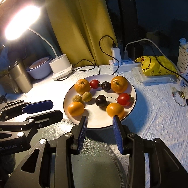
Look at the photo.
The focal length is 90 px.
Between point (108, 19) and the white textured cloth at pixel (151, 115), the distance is 0.320 m.
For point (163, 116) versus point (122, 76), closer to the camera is point (163, 116).
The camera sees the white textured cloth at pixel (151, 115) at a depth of 0.164 m.
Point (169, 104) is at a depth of 0.167 m.
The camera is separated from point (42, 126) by 0.096 m.
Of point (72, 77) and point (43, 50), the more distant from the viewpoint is point (43, 50).
